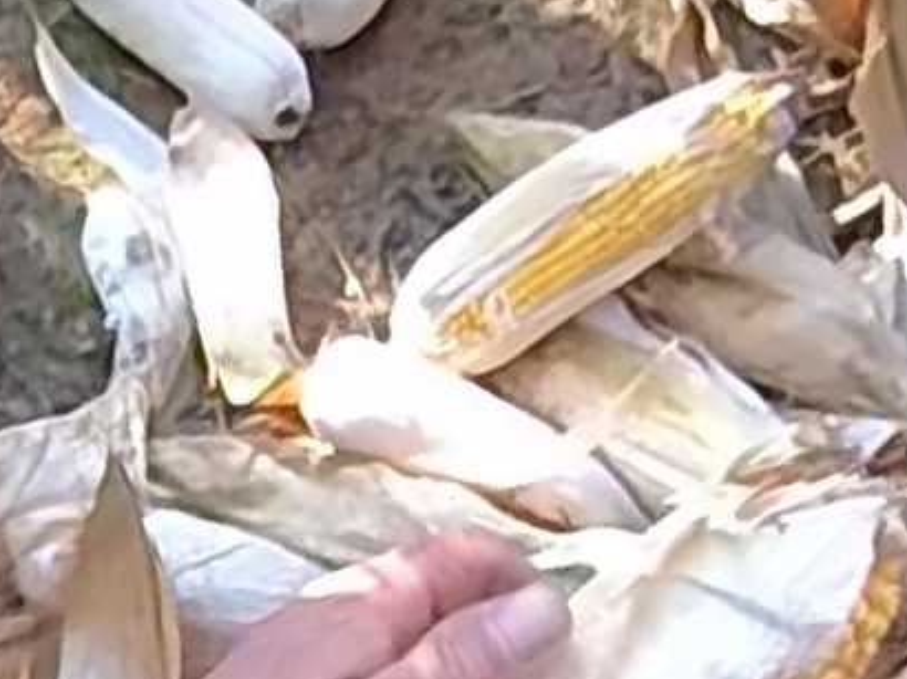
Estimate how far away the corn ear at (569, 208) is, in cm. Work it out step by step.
Opposite edges: (399, 342), (789, 86)
Actual size ≈ 22.6 cm
Apparent size = sqrt((789 - 399)^2 + (342 - 86)^2) = 467 px
Focal length ≈ 1670 px
Distance from the camera = focal length * actual size / apparent size = 1670 * 22.6 / 467 = 80.8 cm
